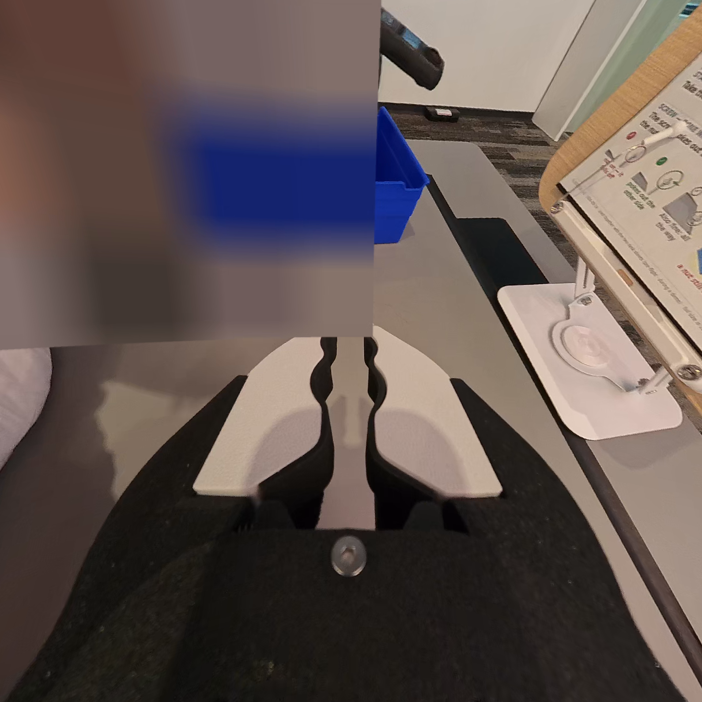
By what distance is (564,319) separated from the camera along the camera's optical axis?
0.415m

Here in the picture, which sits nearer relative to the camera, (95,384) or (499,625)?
(499,625)

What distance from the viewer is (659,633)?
0.802 feet

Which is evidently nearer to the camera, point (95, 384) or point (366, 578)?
point (366, 578)

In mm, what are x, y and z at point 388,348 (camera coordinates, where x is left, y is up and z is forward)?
(-14, 1, 107)

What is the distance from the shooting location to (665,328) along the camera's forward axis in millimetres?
225

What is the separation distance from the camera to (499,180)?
59.9 cm

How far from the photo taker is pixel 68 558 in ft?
0.737

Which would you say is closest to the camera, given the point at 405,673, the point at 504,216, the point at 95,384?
the point at 405,673

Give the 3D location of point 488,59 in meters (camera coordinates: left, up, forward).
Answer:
(-1.095, 2.325, 2.348)

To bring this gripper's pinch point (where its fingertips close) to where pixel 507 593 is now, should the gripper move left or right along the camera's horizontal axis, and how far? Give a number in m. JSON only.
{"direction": "right", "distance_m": 0.024}

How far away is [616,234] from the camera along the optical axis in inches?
10.48

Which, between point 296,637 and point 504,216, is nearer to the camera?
point 296,637

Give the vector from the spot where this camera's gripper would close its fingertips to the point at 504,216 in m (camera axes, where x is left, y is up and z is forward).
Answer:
(-0.280, 0.235, 0.395)

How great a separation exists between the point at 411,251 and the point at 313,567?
46.2 cm

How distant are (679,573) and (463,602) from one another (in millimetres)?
399

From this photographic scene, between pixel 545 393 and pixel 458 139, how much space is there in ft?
9.096

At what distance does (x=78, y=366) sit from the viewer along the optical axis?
30.1 cm

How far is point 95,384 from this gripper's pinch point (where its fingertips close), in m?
0.300

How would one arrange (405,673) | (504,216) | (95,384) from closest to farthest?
(405,673) → (95,384) → (504,216)

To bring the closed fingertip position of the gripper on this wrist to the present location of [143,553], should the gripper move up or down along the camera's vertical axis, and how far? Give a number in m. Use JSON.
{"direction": "down", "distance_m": 0.046}

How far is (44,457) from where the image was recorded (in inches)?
10.10

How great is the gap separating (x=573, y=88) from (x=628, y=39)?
375 mm

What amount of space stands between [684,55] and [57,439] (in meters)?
0.632

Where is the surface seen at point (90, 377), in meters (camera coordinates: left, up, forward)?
(0.263, -0.027, 0.297)

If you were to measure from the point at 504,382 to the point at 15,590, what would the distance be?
46.7 centimetres

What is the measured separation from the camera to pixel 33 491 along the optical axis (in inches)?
9.59
